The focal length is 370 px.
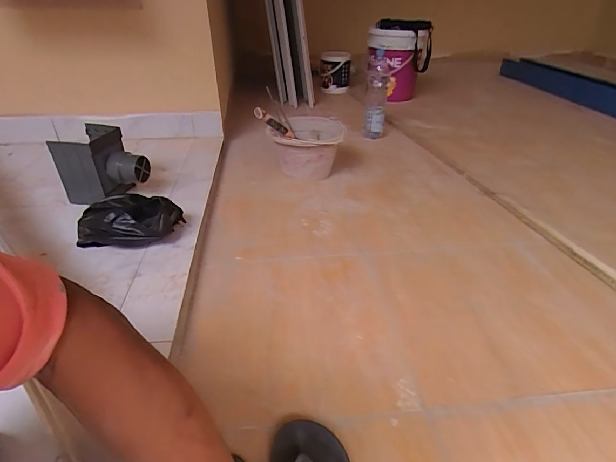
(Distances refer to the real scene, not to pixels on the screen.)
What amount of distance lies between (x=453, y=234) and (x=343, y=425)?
1.893ft

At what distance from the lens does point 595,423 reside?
546 millimetres

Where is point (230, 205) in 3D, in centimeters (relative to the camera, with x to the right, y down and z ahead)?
(-21.8, -7.2, 105.2)

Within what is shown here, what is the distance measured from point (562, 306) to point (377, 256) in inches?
14.93

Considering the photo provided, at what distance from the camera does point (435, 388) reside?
1.957 feet

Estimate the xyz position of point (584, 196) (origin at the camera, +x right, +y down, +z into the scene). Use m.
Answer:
(0.772, -0.096, 1.045)

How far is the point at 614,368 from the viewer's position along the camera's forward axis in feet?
2.07

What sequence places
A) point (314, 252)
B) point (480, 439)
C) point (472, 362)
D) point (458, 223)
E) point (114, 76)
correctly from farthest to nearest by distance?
point (114, 76), point (458, 223), point (314, 252), point (472, 362), point (480, 439)

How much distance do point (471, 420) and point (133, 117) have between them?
136.0 centimetres

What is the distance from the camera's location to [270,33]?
1889 millimetres

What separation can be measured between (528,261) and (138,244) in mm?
878

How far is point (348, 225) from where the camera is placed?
0.97m

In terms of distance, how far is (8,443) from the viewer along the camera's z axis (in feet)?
1.65

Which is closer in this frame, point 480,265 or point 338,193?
point 480,265

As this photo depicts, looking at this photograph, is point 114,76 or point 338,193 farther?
point 114,76

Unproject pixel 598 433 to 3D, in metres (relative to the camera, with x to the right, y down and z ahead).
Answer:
(0.414, 0.289, 0.534)

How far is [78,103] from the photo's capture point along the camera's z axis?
53.61 inches

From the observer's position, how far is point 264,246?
0.93 m

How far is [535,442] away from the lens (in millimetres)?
530

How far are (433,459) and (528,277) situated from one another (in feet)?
1.56

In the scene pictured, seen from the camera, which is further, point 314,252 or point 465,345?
point 314,252

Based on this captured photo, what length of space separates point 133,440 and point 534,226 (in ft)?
3.29

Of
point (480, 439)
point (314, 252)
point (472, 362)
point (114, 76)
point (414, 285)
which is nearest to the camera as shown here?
point (480, 439)
